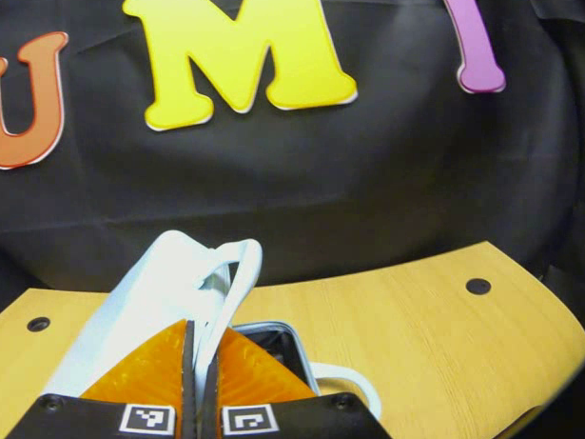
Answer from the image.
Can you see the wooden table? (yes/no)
Yes

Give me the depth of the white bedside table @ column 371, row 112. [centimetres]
Not in view

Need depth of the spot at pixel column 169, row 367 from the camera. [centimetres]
9

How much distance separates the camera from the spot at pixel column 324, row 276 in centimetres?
55

